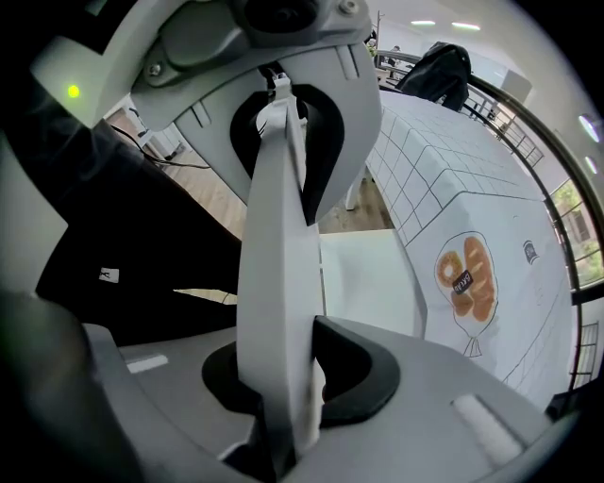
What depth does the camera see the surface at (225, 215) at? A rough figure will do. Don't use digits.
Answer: One hundred fifteen centimetres
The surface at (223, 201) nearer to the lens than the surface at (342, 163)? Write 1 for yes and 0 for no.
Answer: 0
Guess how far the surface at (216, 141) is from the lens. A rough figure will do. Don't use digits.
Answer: Six centimetres
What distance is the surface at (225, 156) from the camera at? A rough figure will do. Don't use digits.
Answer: Six centimetres
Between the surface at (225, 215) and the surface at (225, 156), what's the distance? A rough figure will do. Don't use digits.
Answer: One hundred twenty-seven centimetres
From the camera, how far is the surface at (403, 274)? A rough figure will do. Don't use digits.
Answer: Thirty-seven centimetres
